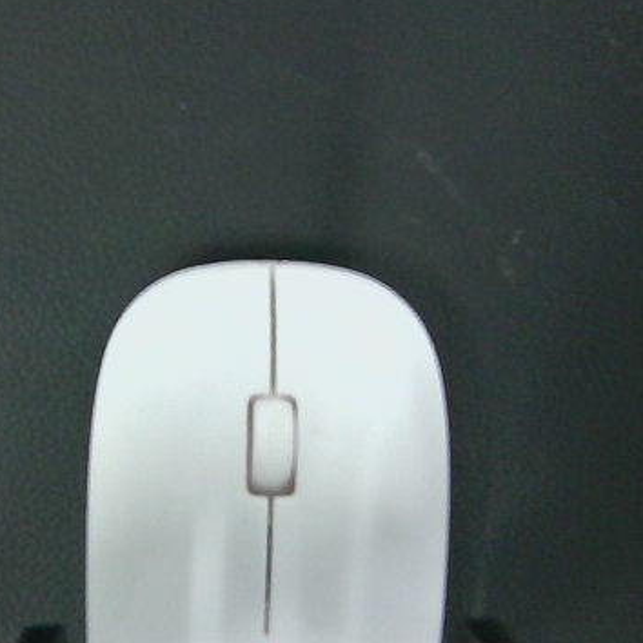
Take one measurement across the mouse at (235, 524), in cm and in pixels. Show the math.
Physical size ≈ 5.8 cm
Endpoints: (88, 524), (447, 524)
Size in pixels = 447 - 88 = 359 px
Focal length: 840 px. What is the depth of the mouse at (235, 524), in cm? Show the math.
Distance from the camera = focal length * physical size / size in pixels = 840 * 5.8 / 359 = 13.6 cm
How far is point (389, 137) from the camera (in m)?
0.142
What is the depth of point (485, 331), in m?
0.150
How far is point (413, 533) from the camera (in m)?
0.135
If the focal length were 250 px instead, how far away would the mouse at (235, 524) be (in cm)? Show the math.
Distance from the camera = focal length * physical size / size in pixels = 250 * 5.8 / 359 = 4.0 cm
